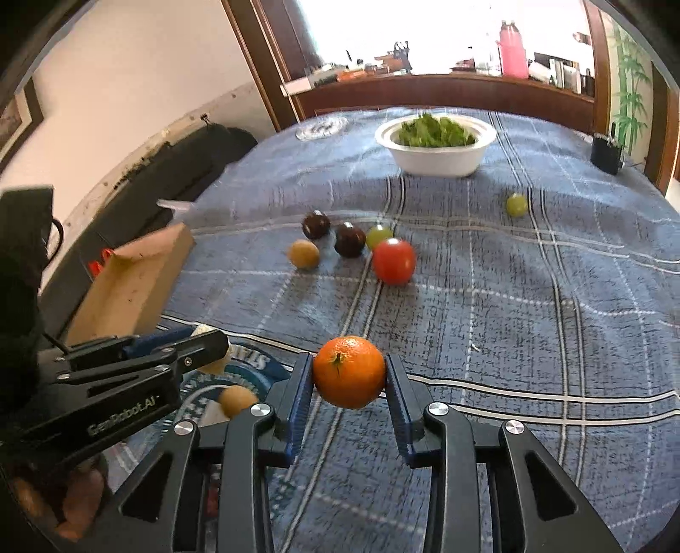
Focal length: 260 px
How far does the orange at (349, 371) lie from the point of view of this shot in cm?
10.4 cm
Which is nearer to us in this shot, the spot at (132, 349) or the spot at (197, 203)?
the spot at (132, 349)
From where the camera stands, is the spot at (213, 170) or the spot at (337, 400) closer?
the spot at (337, 400)
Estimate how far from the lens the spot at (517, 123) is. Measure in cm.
34.6 cm
